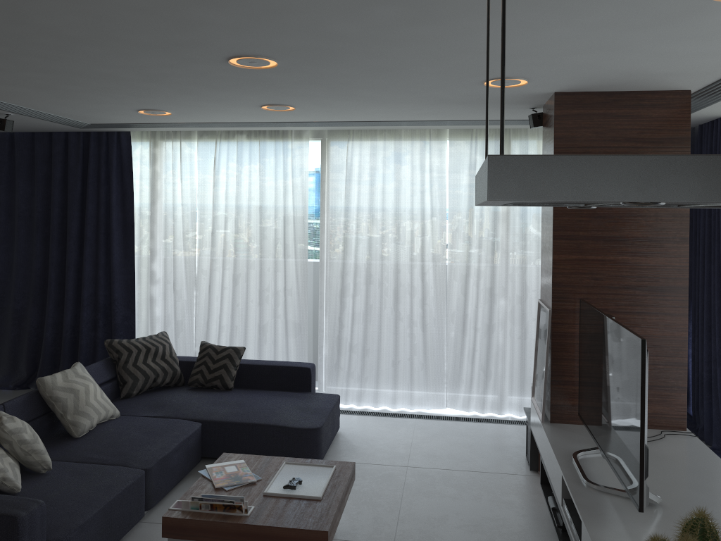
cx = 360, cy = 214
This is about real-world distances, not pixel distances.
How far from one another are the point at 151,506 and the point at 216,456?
792 millimetres

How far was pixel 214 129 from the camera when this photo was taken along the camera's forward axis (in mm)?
5774

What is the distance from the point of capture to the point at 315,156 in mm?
5950

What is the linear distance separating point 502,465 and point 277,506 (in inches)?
79.5

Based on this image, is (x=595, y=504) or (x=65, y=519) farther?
(x=65, y=519)

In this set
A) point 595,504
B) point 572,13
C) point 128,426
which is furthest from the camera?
point 128,426

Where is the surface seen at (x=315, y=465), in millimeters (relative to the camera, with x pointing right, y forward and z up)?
(-258, 3540, -1424)

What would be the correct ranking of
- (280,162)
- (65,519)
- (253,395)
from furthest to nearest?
1. (280,162)
2. (253,395)
3. (65,519)

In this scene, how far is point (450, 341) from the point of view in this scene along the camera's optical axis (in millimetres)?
5612

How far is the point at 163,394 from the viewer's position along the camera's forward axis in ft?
16.1

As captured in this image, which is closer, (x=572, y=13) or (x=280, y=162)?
(x=572, y=13)

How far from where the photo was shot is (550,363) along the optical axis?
3.87 metres

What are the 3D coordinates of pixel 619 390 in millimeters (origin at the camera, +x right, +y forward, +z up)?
(1184, 2845, -803)

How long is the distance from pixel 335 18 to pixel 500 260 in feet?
11.8

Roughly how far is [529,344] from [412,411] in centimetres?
121

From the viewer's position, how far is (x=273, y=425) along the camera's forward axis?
4357 millimetres

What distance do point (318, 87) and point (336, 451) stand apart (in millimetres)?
2696

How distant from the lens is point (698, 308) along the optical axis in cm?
507

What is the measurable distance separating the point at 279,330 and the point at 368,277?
1020 millimetres

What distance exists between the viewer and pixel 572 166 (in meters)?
0.79

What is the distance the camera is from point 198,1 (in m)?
2.28

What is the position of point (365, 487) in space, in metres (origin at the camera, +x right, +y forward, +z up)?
(0.03, 4.06, -1.78)
